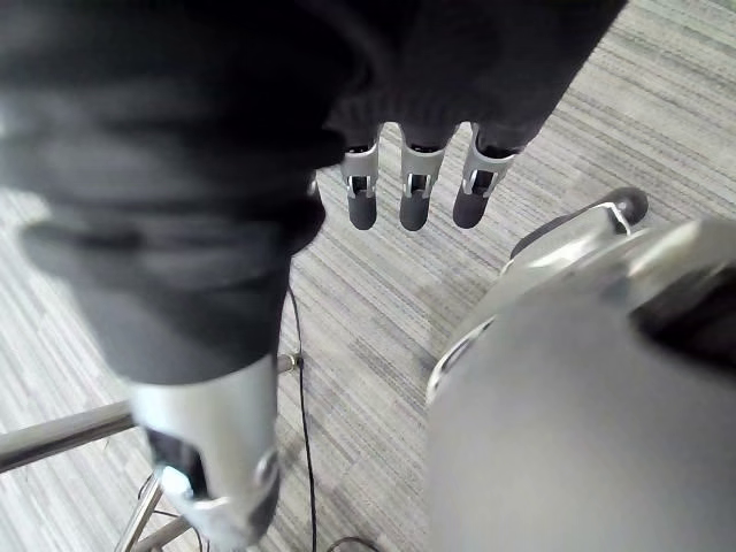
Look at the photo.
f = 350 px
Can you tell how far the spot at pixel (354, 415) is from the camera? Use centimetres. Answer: 67.2 centimetres
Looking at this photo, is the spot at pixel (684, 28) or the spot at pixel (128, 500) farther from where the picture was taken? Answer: the spot at pixel (128, 500)
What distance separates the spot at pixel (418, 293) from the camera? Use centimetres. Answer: 62.4 centimetres
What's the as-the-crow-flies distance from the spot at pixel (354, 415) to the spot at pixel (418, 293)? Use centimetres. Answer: 26.9 centimetres
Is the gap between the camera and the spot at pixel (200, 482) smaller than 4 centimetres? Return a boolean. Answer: false
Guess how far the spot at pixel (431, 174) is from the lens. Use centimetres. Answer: 15.2 centimetres
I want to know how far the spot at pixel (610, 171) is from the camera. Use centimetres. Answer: 51.5 centimetres
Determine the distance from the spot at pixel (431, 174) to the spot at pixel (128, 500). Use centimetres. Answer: 112.3 centimetres
